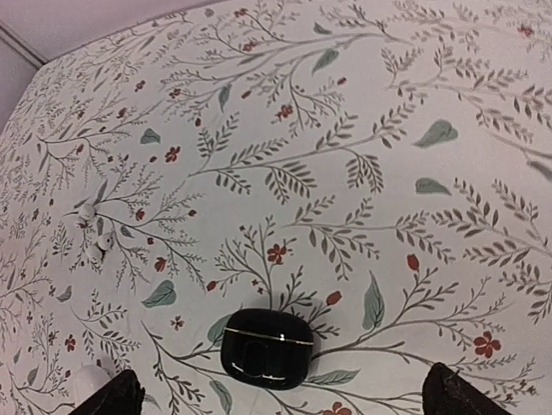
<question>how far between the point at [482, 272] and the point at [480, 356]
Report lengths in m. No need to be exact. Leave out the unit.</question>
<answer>0.05</answer>
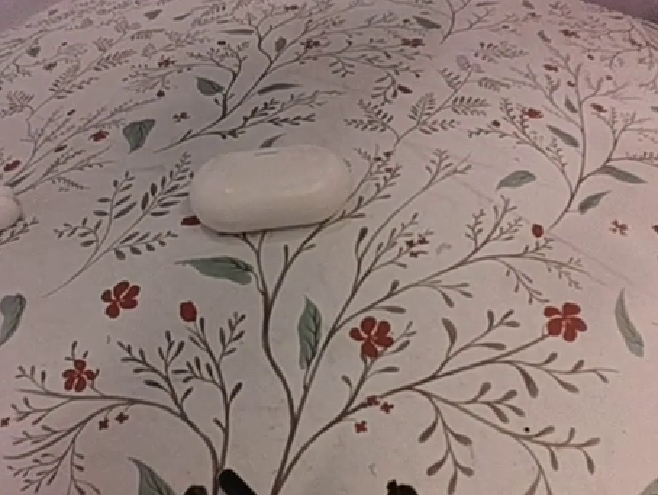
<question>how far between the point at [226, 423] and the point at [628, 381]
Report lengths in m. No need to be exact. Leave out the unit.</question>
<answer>0.14</answer>
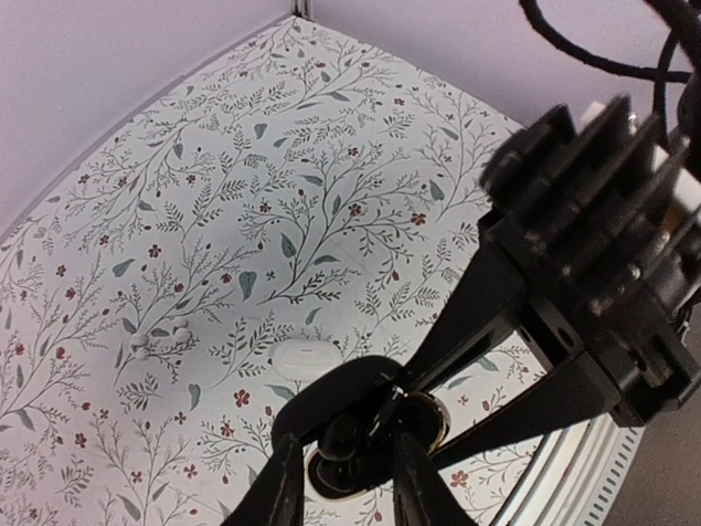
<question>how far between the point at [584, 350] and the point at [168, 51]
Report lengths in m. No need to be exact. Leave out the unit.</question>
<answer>0.66</answer>
